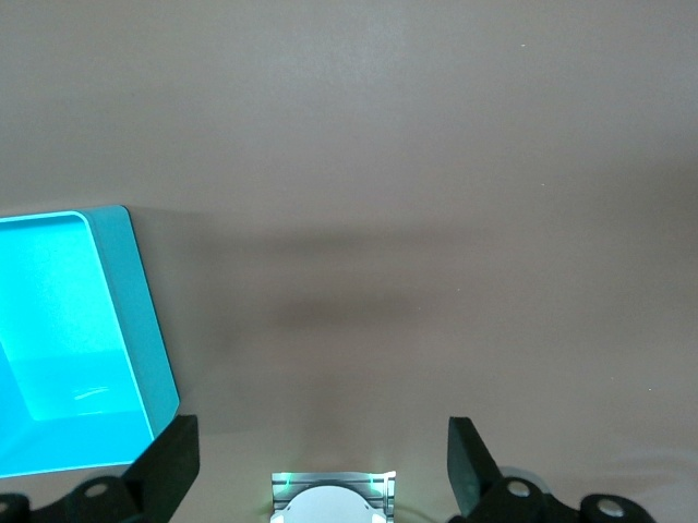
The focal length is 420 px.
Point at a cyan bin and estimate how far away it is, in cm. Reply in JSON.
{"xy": [88, 392], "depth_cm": 61.2}
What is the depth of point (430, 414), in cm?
63.8
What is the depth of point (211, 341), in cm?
59.4
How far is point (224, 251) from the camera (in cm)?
55.4
